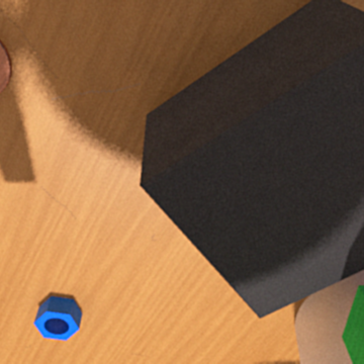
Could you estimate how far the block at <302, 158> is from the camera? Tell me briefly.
The depth is 96 millimeters.

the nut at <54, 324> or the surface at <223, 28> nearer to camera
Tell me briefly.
The surface at <223, 28> is nearer the lens.

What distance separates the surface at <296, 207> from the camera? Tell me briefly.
Roughly 104 millimeters from the viewpoint.

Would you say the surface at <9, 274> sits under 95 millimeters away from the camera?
no

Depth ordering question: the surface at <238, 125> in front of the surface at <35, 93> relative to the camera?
yes

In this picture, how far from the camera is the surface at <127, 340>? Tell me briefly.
I'd estimate 194 millimeters.

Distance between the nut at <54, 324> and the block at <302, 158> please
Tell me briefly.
Around 134 millimeters.

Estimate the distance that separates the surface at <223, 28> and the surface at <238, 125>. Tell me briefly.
The distance is about 45 millimeters.

